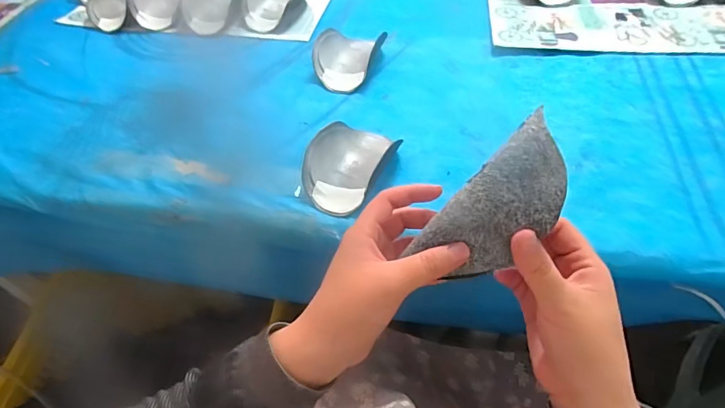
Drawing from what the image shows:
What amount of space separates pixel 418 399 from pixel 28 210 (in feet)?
1.88

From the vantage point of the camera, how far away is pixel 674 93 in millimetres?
605

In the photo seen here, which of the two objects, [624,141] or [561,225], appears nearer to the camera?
[561,225]

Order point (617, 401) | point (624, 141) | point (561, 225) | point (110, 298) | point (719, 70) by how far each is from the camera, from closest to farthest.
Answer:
point (617, 401) < point (561, 225) < point (624, 141) < point (719, 70) < point (110, 298)

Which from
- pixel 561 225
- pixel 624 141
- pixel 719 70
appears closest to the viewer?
pixel 561 225

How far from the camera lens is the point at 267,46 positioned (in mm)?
793

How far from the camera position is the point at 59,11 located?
3.095 ft

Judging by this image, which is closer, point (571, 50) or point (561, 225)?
point (561, 225)

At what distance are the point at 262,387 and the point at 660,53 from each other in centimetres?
73.0

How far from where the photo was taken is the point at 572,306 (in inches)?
10.96

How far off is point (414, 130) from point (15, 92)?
68.0 cm

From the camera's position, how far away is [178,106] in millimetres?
713

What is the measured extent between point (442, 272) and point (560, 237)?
9.3cm

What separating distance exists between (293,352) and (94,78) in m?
0.70

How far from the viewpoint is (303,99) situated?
2.243 ft

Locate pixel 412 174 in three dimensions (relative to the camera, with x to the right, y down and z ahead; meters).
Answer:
(0.064, -0.038, 0.558)

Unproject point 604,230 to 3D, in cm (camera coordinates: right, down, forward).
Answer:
(25.7, 2.8, 46.6)

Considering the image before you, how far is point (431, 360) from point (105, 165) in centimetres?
54.6

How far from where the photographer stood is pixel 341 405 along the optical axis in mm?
554

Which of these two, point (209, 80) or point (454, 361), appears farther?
point (209, 80)

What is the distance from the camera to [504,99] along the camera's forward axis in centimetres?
62.7

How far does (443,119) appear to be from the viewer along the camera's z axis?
61.7cm

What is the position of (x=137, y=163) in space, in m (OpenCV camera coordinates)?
(-0.316, -0.057, 0.615)
